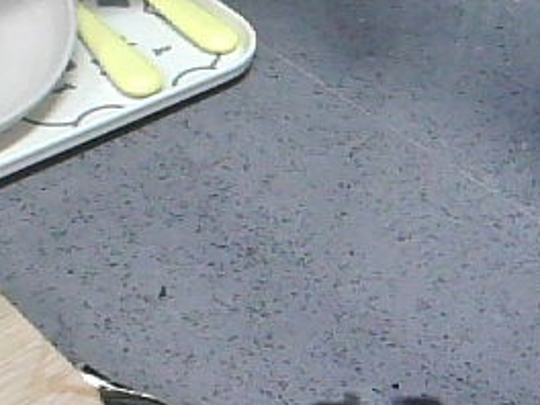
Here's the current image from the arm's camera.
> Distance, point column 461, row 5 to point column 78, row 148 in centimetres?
~25.2 centimeters.
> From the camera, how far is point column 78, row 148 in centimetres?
~46.6 centimeters.
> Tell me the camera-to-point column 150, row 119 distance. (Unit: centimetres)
~48.4 centimeters.
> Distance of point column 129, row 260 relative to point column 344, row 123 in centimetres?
~13.8 centimeters.
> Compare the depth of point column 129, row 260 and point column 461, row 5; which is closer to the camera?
Point column 129, row 260.
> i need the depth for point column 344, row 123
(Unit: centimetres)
~49.5 centimeters.
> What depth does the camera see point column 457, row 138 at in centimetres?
~49.2 centimeters.
